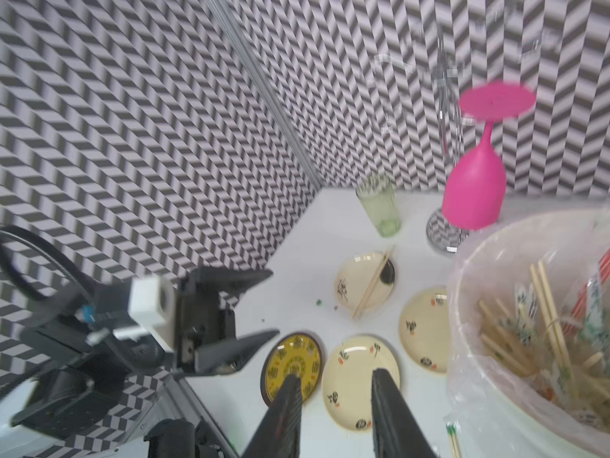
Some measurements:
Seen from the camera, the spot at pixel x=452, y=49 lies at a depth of 17 in.
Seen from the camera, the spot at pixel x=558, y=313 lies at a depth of 10 in.
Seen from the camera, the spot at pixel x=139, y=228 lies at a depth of 25 in.
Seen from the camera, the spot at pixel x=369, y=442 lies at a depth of 15 in.
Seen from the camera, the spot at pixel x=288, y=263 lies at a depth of 30 in.
